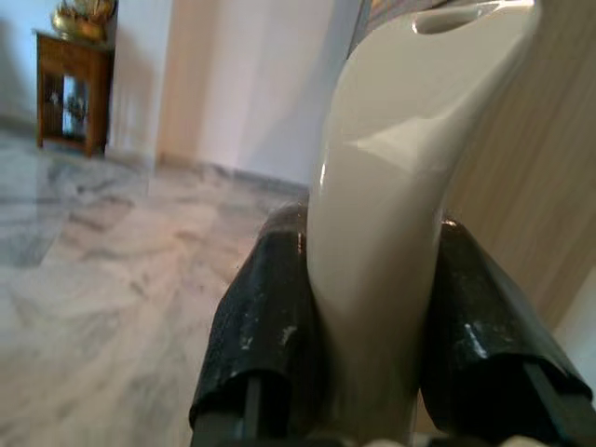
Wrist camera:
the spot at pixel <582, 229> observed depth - 31.8 in
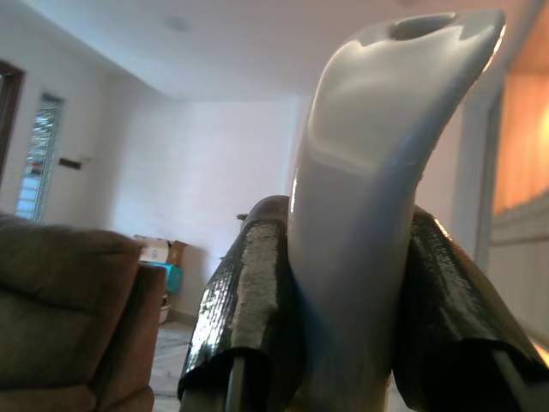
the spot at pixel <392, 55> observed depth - 2.5 in
